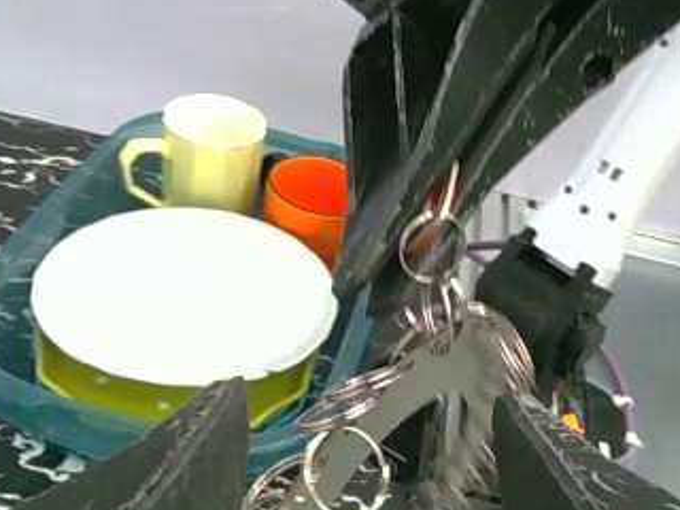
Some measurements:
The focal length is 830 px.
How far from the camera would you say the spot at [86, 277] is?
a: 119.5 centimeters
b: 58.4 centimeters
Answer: b
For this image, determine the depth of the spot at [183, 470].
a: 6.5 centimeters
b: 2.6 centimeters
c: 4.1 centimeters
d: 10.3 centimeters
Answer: d
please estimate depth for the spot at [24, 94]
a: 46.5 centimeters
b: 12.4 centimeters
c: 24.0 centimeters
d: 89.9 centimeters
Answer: d
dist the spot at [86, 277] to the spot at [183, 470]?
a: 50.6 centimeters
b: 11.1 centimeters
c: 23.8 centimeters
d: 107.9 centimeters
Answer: a
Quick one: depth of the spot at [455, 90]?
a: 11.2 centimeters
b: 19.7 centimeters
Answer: b
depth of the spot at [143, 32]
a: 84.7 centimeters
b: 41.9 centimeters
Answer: a
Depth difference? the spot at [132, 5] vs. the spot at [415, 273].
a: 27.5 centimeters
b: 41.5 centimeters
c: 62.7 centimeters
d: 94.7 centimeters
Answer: c
